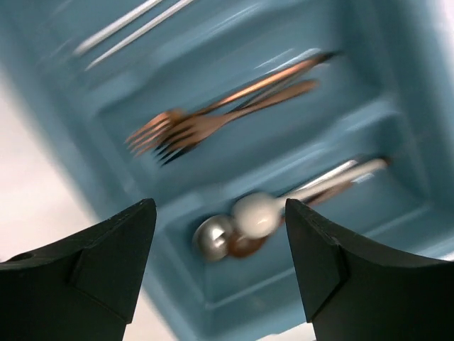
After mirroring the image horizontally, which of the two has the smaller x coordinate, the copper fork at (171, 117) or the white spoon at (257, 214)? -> the white spoon
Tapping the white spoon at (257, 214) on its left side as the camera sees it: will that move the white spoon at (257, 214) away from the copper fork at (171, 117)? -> yes
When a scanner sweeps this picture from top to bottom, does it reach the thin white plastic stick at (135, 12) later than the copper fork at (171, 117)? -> no
